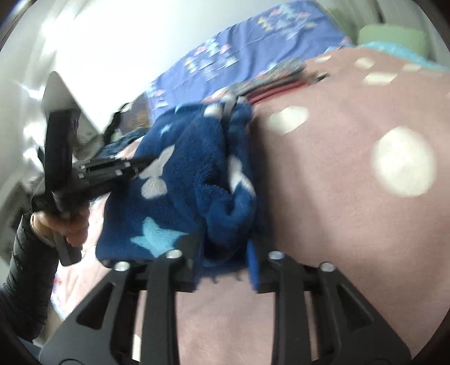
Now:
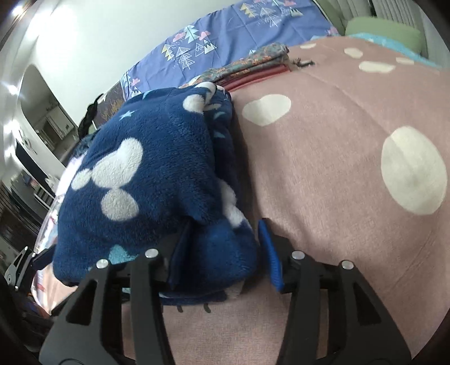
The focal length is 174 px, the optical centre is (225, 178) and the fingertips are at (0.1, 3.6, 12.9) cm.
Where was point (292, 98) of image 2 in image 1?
[309, 109]
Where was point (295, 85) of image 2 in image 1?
[311, 97]
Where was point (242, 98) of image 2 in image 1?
[265, 110]
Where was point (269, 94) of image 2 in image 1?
[289, 106]
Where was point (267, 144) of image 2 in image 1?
[287, 148]
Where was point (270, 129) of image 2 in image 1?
[290, 136]
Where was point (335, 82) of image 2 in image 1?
[346, 92]
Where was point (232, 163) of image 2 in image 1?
[251, 167]
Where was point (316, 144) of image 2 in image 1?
[326, 146]
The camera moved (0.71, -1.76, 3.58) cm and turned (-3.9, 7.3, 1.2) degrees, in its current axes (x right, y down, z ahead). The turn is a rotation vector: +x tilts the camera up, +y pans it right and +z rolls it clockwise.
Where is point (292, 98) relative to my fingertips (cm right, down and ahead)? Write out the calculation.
In image 1: (309, 109)
Lens distortion: too large to triangulate
Depth by eye ~ 19.8 cm
Right of the camera ~ 8.9 cm
Down from the camera ~ -10.6 cm
Offset = (right, down, depth) - fingertips = (8.9, -10.6, 19.8) - (0.1, 3.6, 12.9) = (8.8, -14.2, 6.9) cm
Between the fingers? no
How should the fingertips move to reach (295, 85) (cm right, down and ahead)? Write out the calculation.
In image 1: (311, 97)
Lens distortion: too large to triangulate
Depth by eye ~ 22.1 cm
Right of the camera ~ 10.7 cm
Down from the camera ~ -14.3 cm
Offset = (right, down, depth) - fingertips = (10.7, -14.3, 22.1) - (0.1, 3.6, 12.9) = (10.6, -17.9, 9.2) cm
Between the fingers? no
